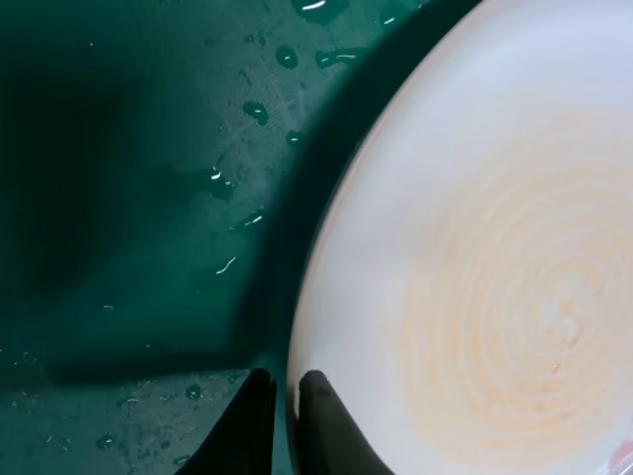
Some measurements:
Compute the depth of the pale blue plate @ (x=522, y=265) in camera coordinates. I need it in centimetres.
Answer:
Measured from the camera, the pale blue plate @ (x=522, y=265) is 12.0 cm away.
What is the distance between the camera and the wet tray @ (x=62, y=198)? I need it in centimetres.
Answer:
The scene depth at the wet tray @ (x=62, y=198) is 8.0 cm.
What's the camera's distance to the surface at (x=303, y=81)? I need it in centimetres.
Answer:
The surface at (x=303, y=81) is at a depth of 9.2 cm.
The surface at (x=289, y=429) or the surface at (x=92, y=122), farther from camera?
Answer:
Looking at the surface at (x=289, y=429) and the surface at (x=92, y=122), the one further back is the surface at (x=289, y=429).
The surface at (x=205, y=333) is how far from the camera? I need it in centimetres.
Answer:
The surface at (x=205, y=333) sits 9.7 cm from the camera.
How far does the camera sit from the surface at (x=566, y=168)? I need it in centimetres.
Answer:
Measured from the camera, the surface at (x=566, y=168) is 11.8 cm away.
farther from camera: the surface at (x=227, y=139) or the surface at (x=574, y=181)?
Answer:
From the camera's viewpoint, the farther of the surface at (x=227, y=139) and the surface at (x=574, y=181) is the surface at (x=574, y=181).
